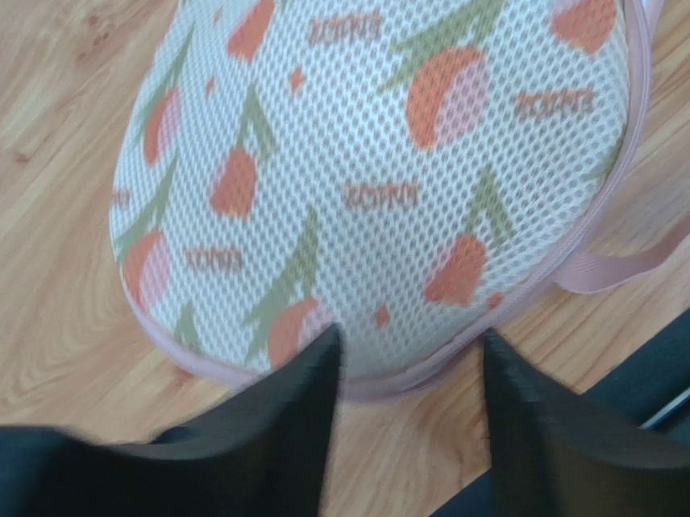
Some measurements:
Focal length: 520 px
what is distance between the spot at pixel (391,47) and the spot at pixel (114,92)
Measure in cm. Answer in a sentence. The estimated distance from the spot at pixel (114,92) to the spot at pixel (391,47) is 18.4 centimetres.
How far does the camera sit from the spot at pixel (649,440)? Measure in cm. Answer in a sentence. Looking through the camera, the spot at pixel (649,440) is about 6.7 centimetres away.
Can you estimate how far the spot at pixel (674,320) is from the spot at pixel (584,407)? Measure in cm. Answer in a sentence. A straight line from the spot at pixel (584,407) to the spot at pixel (674,320) would be 12.3 centimetres long.
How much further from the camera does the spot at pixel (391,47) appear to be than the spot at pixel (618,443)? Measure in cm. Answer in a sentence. Taking the spot at pixel (618,443) as the reference, the spot at pixel (391,47) is farther away by 7.0 centimetres.
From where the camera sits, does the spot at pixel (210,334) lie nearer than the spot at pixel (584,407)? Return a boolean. False
